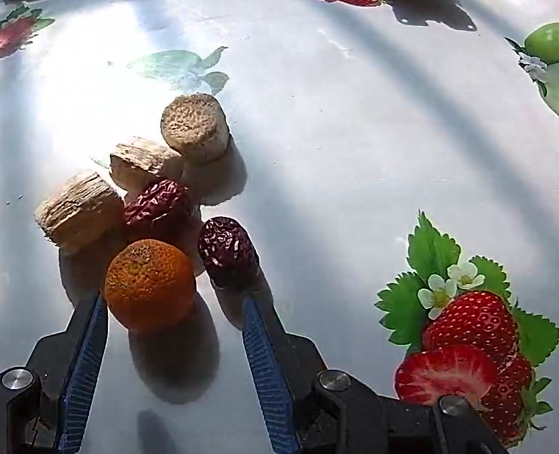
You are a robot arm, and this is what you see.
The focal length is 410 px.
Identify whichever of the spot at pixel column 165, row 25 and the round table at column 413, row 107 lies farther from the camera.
The spot at pixel column 165, row 25, by depth.
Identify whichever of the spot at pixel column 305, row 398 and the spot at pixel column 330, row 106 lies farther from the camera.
The spot at pixel column 330, row 106, by depth.
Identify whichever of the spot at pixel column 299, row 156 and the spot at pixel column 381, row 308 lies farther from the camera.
The spot at pixel column 299, row 156, by depth.
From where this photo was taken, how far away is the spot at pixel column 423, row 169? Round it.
The spot at pixel column 423, row 169 sits about 17 cm away.
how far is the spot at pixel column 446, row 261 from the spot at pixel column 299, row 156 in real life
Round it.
About 8 cm.
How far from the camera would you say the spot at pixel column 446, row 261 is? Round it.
15 cm.
